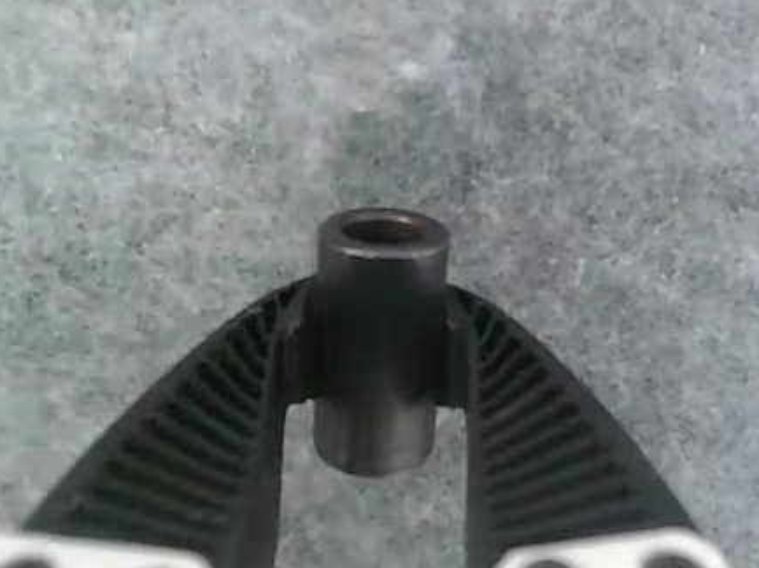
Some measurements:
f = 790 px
Can u tell how long the sleeve is
a: 6.6 cm
b: 4.0 cm
c: 2.4 cm
b
Not the length, the width: how wide is the sleeve?
a: 9.8 cm
b: 2.2 cm
c: 4.7 cm
d: 1.1 cm
b
Find the depth of the sleeve.
a: 10.9 cm
b: 22.8 cm
a
